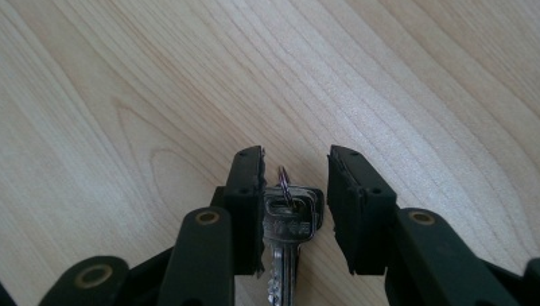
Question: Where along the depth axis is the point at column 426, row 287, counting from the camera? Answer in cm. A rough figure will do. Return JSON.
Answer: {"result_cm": 5}

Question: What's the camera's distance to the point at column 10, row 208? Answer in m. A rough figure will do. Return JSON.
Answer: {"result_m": 0.14}

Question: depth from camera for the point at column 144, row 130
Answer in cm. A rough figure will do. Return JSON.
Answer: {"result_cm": 14}

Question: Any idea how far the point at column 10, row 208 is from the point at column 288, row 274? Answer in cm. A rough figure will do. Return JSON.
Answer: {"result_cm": 14}

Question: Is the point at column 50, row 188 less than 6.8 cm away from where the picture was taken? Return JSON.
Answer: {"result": false}

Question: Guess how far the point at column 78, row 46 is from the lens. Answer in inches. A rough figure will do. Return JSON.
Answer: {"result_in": 6}

